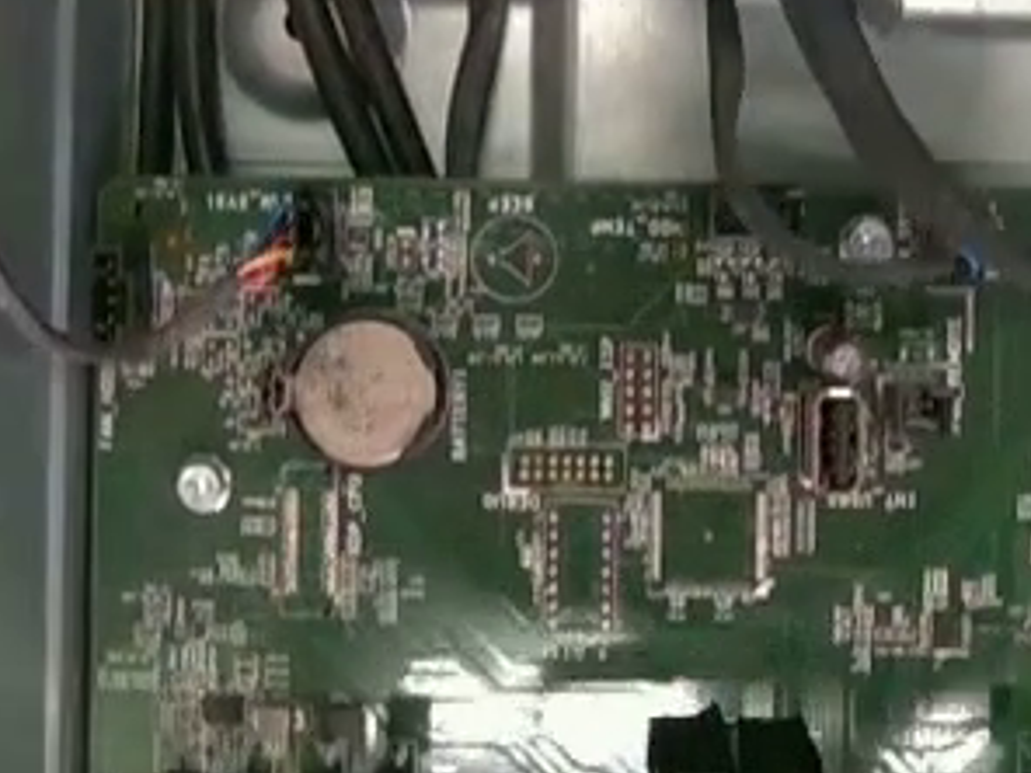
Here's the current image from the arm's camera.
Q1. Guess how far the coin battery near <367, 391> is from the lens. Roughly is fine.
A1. 19 cm

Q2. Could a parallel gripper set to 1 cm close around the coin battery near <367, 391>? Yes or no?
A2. No

